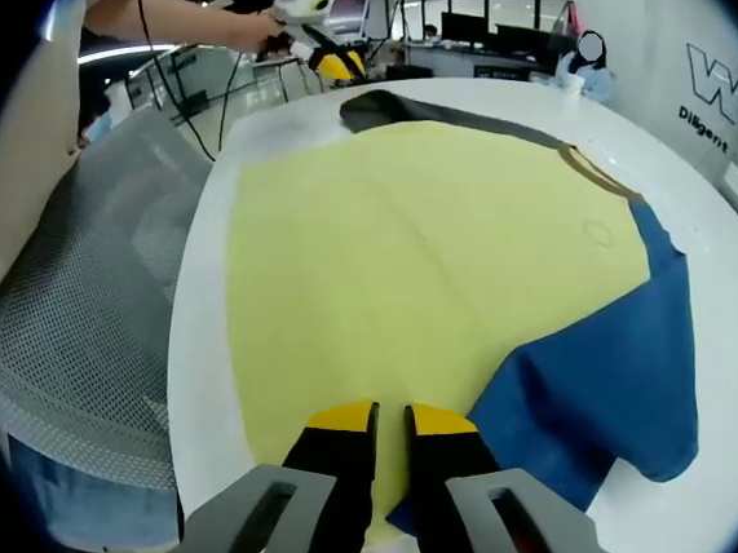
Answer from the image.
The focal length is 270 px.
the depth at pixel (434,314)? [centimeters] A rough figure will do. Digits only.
15

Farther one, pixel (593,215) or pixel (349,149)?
pixel (349,149)

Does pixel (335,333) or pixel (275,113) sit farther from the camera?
pixel (275,113)

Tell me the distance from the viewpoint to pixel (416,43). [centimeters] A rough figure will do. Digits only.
199

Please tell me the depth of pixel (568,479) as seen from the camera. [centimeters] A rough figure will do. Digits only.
8

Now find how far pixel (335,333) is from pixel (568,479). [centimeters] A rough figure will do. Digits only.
15

